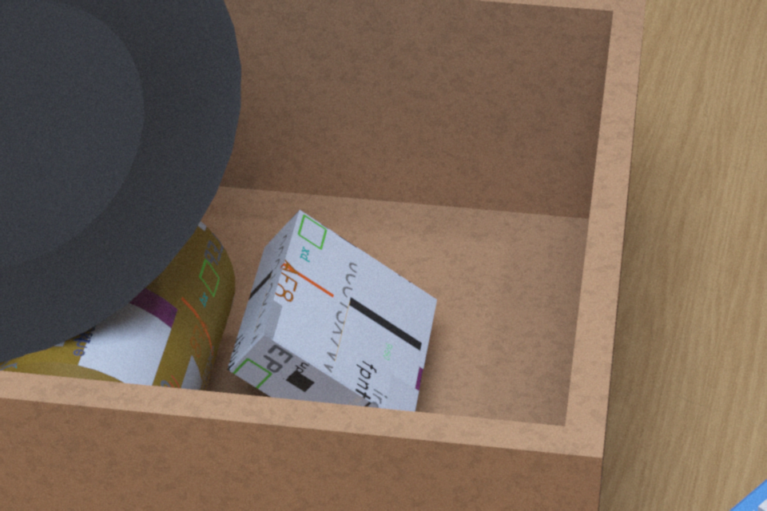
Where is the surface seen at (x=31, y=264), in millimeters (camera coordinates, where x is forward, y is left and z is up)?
(852, 139, -4)

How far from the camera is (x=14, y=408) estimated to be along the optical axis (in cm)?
75.9

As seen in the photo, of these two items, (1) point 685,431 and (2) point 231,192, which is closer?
(1) point 685,431

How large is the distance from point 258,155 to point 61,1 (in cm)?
16.8

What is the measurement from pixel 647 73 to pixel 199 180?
370mm

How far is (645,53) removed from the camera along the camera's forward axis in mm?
1147

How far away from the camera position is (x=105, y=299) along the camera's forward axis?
2.713 feet

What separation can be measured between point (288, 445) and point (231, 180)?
1.035ft

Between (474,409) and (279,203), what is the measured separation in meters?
0.17

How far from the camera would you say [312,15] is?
3.217ft

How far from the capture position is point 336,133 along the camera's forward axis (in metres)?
1.02

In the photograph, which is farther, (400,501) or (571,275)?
(571,275)

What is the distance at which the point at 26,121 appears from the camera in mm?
878

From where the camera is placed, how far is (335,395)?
879 millimetres

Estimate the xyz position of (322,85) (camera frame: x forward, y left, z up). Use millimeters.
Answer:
(1004, 29, 79)

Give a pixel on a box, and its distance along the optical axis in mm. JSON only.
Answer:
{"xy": [331, 323], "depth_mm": 893}

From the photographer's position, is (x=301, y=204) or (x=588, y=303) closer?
(x=588, y=303)

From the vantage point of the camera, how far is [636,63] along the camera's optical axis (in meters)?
0.92
